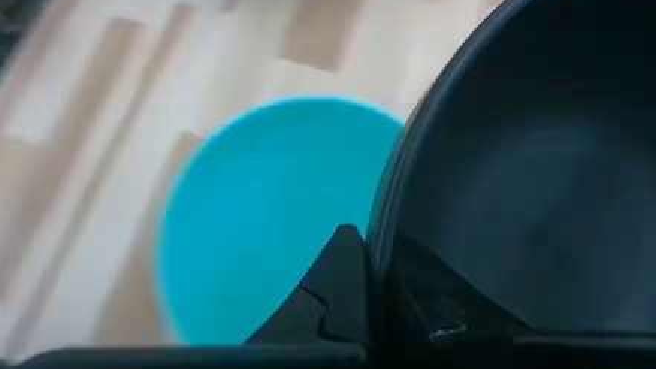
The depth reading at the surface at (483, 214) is 131 millimetres.
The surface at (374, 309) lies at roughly 87 millimetres from the camera.
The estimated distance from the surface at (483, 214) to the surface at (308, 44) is 252 millimetres.
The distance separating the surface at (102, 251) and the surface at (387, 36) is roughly 245 millimetres.
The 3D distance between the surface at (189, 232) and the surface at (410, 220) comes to 148 millimetres.
